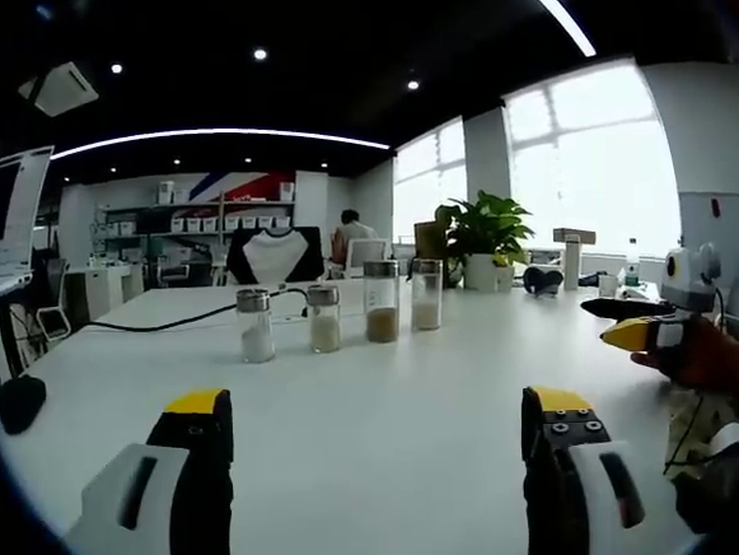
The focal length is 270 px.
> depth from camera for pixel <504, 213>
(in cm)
84.4
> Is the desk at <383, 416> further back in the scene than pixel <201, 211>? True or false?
False.
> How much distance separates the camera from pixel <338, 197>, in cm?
539.0
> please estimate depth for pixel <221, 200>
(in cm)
414.6
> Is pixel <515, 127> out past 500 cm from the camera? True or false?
False.
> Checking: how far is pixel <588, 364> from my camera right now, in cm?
24.9
